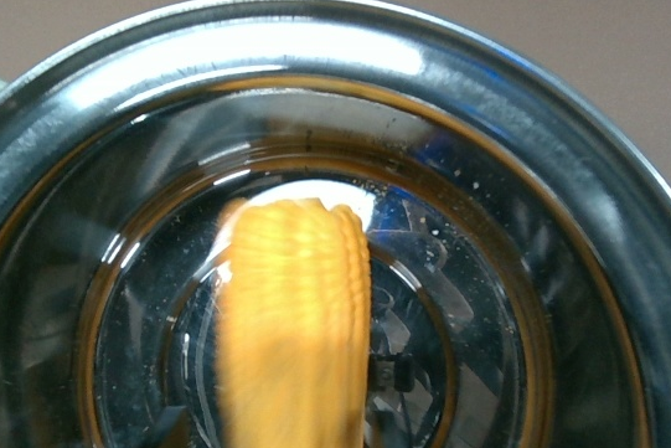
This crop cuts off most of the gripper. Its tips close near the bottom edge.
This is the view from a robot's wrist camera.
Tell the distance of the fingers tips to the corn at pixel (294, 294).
48 mm away.

